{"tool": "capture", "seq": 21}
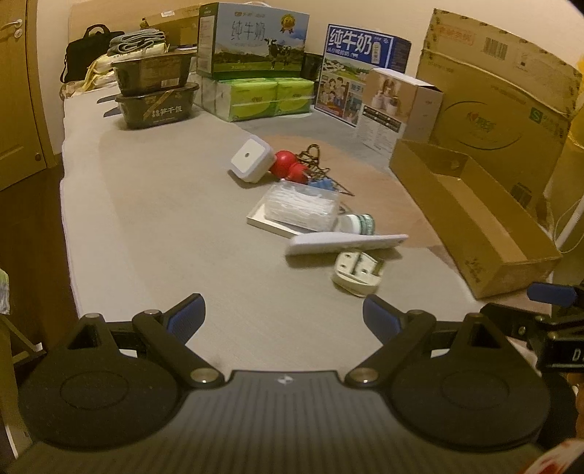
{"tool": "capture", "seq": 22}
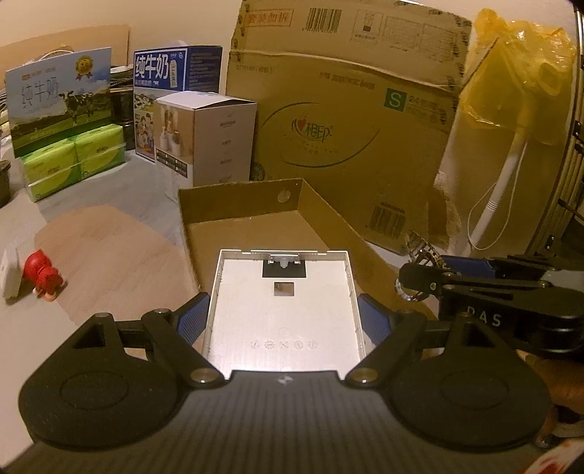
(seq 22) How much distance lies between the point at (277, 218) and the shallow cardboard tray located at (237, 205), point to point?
about 71 mm

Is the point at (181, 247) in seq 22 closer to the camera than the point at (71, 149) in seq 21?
yes

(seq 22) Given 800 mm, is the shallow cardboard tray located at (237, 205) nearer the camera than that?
yes

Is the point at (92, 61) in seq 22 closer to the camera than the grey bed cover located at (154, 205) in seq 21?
no

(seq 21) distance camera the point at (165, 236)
about 295 mm

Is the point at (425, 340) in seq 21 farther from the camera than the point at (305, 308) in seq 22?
no

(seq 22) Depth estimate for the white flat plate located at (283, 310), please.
about 148 mm

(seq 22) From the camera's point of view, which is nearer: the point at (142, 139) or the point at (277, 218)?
the point at (277, 218)

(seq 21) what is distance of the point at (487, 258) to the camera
about 260 mm

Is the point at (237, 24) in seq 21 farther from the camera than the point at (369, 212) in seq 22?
yes

